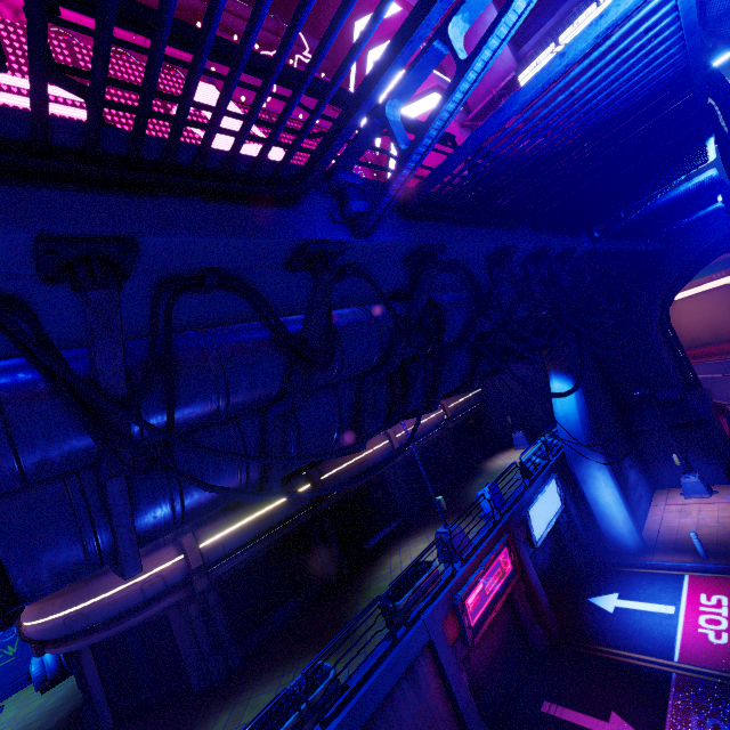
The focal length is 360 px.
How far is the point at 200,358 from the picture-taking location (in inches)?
117

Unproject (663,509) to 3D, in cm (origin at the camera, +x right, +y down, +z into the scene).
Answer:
(1517, 734, 1856)

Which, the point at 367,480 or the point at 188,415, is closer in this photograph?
the point at 188,415

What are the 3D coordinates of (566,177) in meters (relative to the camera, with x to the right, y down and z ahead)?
(2.45, -2.28, 4.44)

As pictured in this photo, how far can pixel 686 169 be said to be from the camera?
637 centimetres

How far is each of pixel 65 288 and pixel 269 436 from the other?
7.60 feet

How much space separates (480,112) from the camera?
2539 centimetres

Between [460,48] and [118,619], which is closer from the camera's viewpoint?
[460,48]

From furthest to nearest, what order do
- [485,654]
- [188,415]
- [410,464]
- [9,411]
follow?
[410,464] → [485,654] → [188,415] → [9,411]

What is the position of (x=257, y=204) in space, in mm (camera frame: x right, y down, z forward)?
(-728, -1083, 2467)

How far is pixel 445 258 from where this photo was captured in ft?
14.9

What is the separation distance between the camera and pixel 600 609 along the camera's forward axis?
1430 cm

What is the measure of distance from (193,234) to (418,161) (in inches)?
63.7

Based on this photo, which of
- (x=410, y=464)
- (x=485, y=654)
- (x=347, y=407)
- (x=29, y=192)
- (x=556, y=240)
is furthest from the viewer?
(x=410, y=464)

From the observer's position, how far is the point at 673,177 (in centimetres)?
650

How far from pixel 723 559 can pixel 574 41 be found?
19.5 meters

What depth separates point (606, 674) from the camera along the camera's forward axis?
11727 millimetres

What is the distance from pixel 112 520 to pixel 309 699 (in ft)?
26.8

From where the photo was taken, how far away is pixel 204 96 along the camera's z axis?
17344mm

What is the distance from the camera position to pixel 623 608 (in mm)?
13922

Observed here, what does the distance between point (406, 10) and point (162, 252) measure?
36254 mm

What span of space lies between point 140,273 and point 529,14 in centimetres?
3871

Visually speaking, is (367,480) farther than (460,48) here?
Yes
